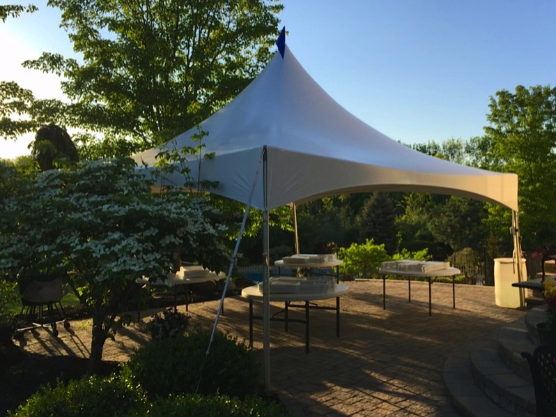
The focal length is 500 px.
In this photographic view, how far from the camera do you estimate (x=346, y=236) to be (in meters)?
26.4

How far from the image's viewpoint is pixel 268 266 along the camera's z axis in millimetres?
4805

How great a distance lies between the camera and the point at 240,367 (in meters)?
3.94

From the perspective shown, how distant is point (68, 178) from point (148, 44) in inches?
268

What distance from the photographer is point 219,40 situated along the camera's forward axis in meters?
12.2

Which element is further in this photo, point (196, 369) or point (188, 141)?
point (188, 141)

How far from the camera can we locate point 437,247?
2369 cm

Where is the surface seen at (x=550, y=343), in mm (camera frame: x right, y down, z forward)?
(2501, 1236, 4613)

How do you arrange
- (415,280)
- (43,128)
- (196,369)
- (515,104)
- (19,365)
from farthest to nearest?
(515,104) → (415,280) → (43,128) → (19,365) → (196,369)

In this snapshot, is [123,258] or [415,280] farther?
[415,280]

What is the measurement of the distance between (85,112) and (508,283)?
922cm

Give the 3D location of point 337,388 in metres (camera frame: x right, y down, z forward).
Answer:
(0.57, 1.73, 4.84)

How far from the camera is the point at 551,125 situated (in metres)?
19.1

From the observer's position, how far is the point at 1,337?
239 inches

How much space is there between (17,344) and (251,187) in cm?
424

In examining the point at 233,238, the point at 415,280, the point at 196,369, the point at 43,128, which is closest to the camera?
the point at 196,369

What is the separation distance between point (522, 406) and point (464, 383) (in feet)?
2.64

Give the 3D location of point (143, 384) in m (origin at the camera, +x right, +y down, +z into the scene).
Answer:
(-0.98, 1.28, 3.67)

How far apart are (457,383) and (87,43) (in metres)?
10.4

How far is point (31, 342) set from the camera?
6859mm

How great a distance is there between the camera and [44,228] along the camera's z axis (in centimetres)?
456

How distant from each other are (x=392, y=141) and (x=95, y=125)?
704 cm

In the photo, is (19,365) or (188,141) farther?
(188,141)
